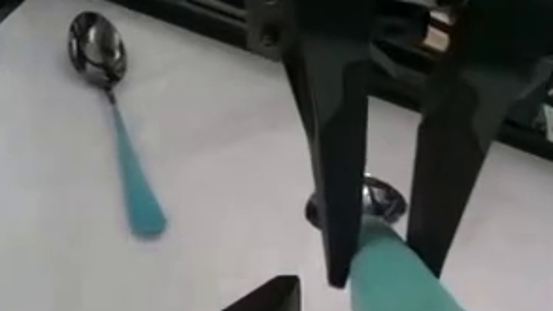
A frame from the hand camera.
How much more remote from the camera is the point at column 521, row 189 than the point at column 484, row 289 in inches? Reply in plain English.

Just about 3.2 in.

How much more remote from the camera is the point at column 255, row 178 than the point at column 350, row 187 in inches? Reply in plain English.

Just about 9.8 in.

8 in — is the point at column 74, row 281 closer than that to the camera? Yes or no?

No

